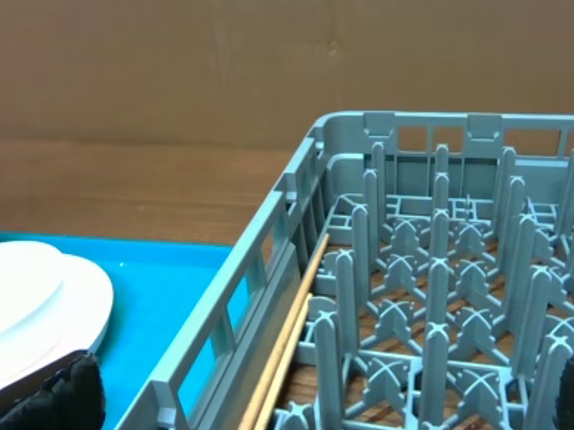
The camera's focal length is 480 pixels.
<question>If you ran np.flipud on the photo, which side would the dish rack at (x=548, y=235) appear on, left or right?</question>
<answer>right</answer>
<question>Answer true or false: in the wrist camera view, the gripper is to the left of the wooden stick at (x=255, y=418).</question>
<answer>false</answer>
